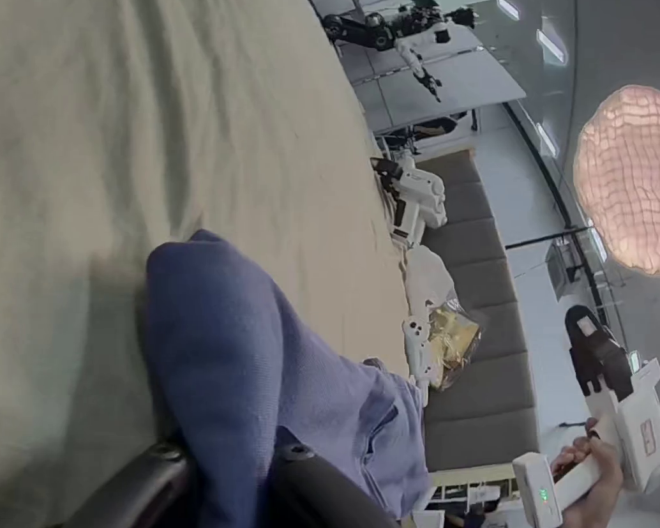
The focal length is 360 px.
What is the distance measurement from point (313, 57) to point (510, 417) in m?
1.03

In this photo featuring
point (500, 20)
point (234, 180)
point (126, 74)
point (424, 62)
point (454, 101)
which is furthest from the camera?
point (500, 20)

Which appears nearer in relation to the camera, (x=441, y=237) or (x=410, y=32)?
(x=441, y=237)

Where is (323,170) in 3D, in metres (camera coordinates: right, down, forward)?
(-0.004, -0.101, 0.386)

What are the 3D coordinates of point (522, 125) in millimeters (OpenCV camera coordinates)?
(4686, -3163, 7558)

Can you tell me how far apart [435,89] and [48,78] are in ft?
10.06

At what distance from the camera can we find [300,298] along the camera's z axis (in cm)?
24.0

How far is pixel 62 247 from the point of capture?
75 millimetres

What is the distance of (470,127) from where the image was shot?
865.2 centimetres

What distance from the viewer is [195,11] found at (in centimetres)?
17.4

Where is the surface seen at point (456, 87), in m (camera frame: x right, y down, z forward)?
(1.203, -1.538, 2.932)

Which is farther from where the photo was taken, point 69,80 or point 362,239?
point 362,239

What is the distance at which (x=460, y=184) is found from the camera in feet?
4.36

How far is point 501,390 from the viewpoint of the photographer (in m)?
0.98

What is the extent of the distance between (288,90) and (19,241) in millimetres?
314

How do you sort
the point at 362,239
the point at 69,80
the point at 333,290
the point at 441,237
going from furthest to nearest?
the point at 441,237
the point at 362,239
the point at 333,290
the point at 69,80

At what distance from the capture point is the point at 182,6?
16.0cm

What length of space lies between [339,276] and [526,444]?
933 mm

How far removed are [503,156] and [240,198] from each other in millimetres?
9175

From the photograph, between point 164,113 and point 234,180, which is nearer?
point 164,113

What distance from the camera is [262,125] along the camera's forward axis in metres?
0.24

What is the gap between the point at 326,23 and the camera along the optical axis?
93.71 inches

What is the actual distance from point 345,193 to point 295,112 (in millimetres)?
167
